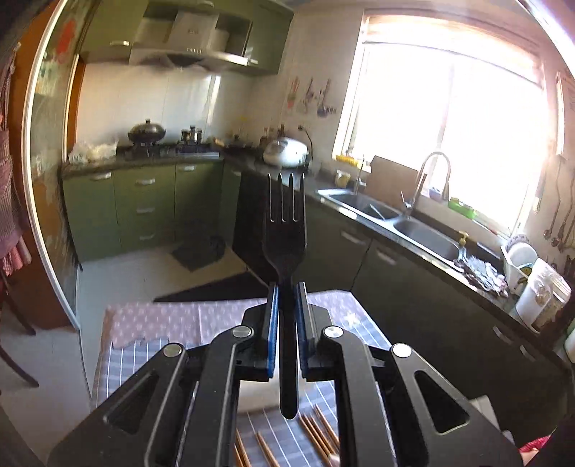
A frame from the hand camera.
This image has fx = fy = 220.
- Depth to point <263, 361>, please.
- 0.069 m.
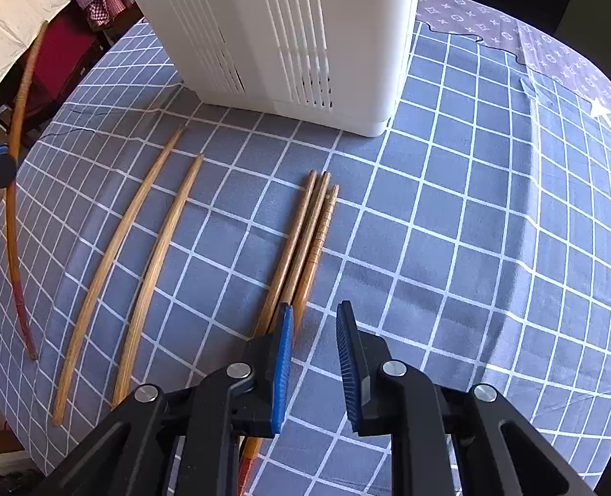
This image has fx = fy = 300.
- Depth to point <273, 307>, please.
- 0.138 m.
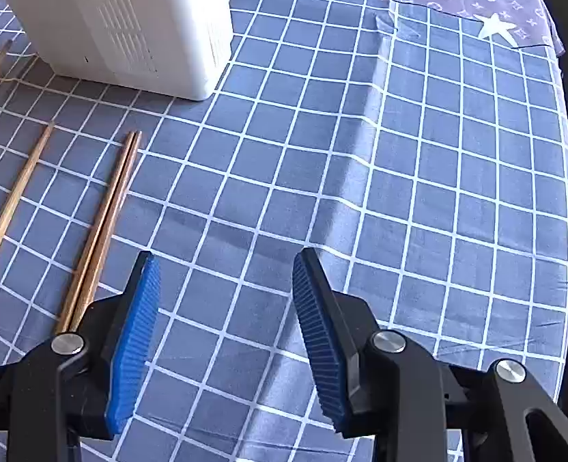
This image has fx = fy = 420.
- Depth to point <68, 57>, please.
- 0.235 m.
